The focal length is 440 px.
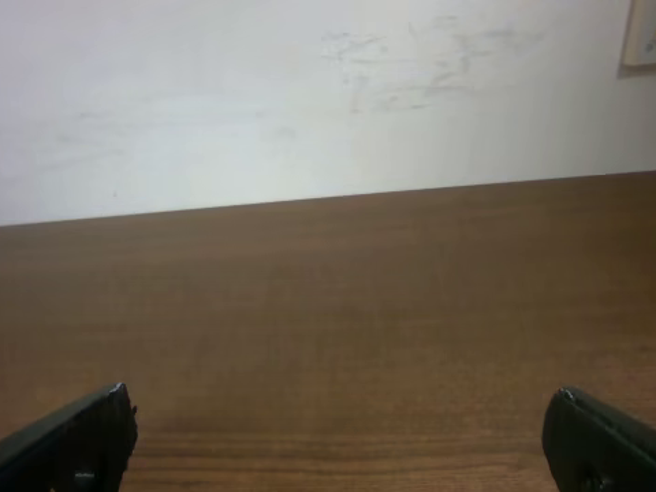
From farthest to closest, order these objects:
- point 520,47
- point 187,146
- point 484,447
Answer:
1. point 187,146
2. point 520,47
3. point 484,447

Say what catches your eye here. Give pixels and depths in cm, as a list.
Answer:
- white wall [315, 94]: 56.5 cm

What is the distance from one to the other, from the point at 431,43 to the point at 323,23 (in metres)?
0.13

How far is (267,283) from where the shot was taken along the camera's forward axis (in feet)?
1.51

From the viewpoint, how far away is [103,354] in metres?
0.39

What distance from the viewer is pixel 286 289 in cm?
44.5

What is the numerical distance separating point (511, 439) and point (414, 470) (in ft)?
0.21

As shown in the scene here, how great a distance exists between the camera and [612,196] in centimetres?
53.8

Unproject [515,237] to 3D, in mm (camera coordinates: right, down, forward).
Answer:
(206, -10, 480)

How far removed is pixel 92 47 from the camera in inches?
21.60

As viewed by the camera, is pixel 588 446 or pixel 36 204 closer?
pixel 588 446

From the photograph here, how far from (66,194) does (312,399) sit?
0.53m

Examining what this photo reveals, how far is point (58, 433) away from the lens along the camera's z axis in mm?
71

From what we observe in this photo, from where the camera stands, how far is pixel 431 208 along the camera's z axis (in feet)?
1.86

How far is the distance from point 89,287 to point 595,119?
2.127ft

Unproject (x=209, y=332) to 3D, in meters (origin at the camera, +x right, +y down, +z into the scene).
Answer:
(-0.106, 0.078, 0.400)

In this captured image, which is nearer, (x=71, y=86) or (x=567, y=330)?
(x=567, y=330)

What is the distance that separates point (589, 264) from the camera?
42.1cm
